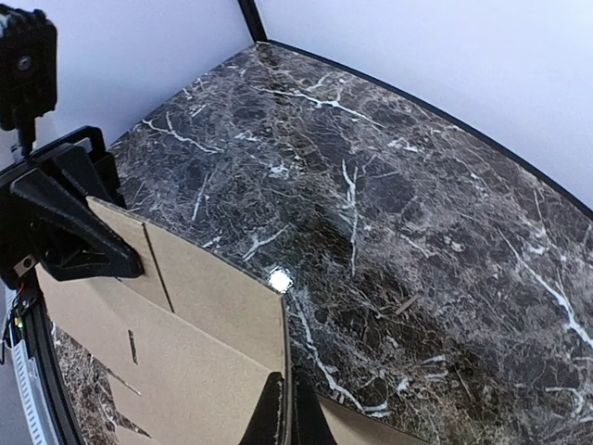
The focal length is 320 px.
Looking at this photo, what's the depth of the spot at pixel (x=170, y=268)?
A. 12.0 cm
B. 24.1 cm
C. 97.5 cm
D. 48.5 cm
A

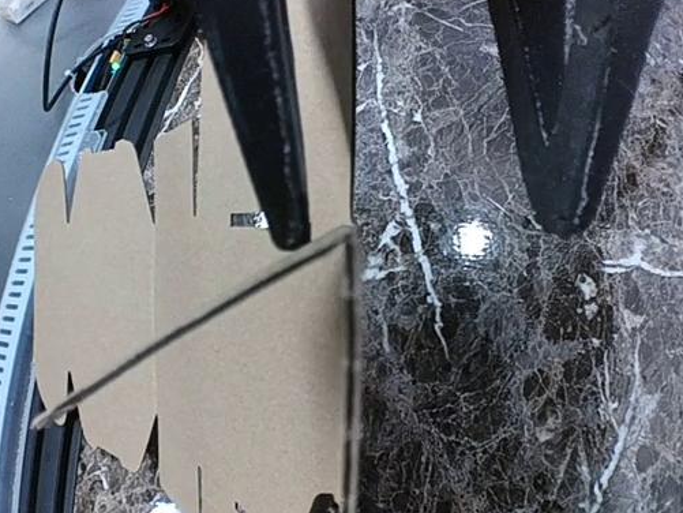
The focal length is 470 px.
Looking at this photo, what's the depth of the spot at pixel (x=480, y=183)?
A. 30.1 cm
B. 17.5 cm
A

